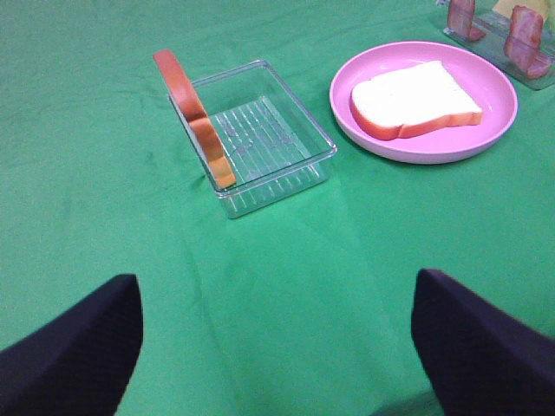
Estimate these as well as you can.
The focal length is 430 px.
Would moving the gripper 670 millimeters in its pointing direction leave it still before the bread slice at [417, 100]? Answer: no
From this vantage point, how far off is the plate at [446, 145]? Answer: 485 millimeters
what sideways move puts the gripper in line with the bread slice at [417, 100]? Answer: right: 173 millimeters
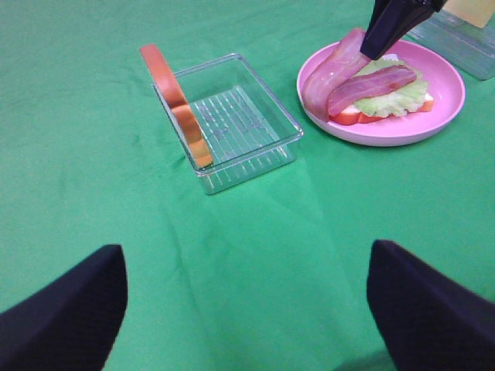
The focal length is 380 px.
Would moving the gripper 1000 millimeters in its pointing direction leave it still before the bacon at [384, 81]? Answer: no
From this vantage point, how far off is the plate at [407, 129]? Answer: 484 millimeters
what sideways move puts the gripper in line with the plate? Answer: right: 209 millimeters
